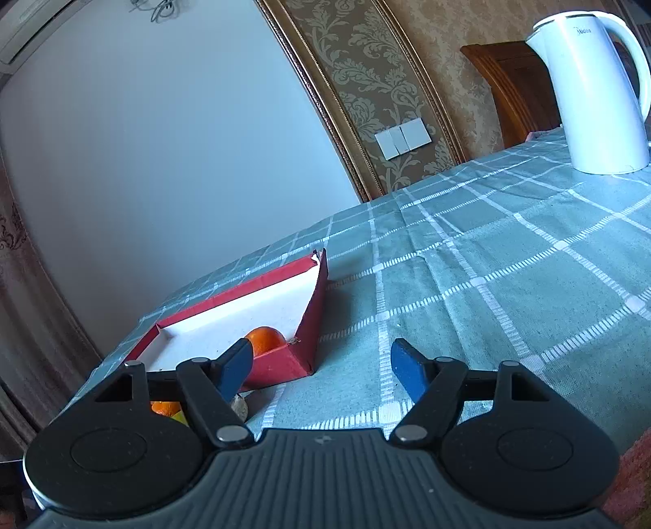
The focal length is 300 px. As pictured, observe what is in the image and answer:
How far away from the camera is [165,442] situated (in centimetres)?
4.9

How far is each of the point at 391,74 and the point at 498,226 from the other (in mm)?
763

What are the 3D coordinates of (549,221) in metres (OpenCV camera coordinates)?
(0.236, -0.053, 0.250)

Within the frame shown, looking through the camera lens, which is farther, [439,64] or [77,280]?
[77,280]

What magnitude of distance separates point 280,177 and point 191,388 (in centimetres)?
91.4

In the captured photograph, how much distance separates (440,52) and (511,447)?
47.53 inches

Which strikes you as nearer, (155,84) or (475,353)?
(475,353)

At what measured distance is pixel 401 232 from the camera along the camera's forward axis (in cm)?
41.9

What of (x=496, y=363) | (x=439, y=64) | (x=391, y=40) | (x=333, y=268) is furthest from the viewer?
(x=439, y=64)

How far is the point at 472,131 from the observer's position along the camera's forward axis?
925 millimetres

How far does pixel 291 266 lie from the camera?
1.313ft

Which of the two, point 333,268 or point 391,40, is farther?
point 391,40

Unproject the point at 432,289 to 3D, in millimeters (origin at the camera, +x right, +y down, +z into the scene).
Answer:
(97, 15, 258)

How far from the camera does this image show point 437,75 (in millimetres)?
855

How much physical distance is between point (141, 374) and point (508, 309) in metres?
0.217

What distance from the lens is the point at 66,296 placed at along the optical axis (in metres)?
0.926

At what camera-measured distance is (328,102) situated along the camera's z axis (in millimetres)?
801

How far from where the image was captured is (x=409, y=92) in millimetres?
822

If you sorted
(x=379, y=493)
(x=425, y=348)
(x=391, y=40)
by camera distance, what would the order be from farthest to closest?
(x=391, y=40)
(x=425, y=348)
(x=379, y=493)

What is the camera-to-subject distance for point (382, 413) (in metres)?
0.163

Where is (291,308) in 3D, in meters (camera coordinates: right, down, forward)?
(-0.036, 0.042, 0.356)

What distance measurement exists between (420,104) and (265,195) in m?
0.583
